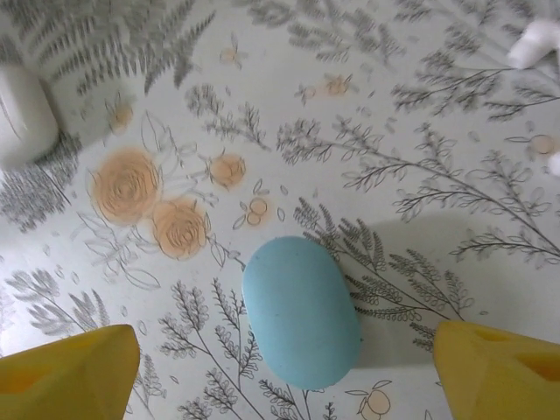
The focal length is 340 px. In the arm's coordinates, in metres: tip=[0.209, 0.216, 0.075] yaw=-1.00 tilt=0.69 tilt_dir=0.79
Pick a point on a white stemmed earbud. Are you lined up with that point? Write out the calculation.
White stemmed earbud: at (539, 39)
Going straight down, the gripper lands at: (304, 326)
Gap right in the image ≈ 0.105 m
Gap up in the image ≈ 0.118 m
Image right, in the arm's axes = (cos(yaw), sin(yaw)) = (cos(-1.00), sin(-1.00)) = (0.540, -0.841)
Image up, in the arm's axes = (-sin(yaw), cos(yaw)) = (0.841, 0.540)
Move = gap right × image right + gap up × image up = 0.105 × (0.540, -0.841) + 0.118 × (0.841, 0.540) = (0.156, -0.025) m
Goal = tip + move = (0.209, 0.216) + (0.156, -0.025) = (0.365, 0.191) m
Distance to move = √(0.156² + (-0.025)²) = 0.158 m
Lined up (within 0.02 m)? 0.158 ≥ 0.02, so no
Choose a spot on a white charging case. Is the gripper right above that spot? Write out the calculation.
White charging case: at (28, 122)
Going straight down, the gripper lands at: (304, 326)
Gap right in the image ≈ -0.146 m
Gap up in the image ≈ 0.103 m
Image right, in the arm's axes = (cos(yaw), sin(yaw)) = (cos(-1.00), sin(-1.00)) = (0.540, -0.841)
Image up, in the arm's axes = (-sin(yaw), cos(yaw)) = (0.841, 0.540)
Move = gap right × image right + gap up × image up = -0.146 × (0.540, -0.841) + 0.103 × (0.841, 0.540) = (0.008, 0.178) m
Goal = tip + move = (0.209, 0.216) + (0.008, 0.178) = (0.217, 0.394) m
Distance to move = √(0.008² + 0.178²) = 0.178 m
Lined up (within 0.02 m)? 0.178 ≥ 0.02, so no
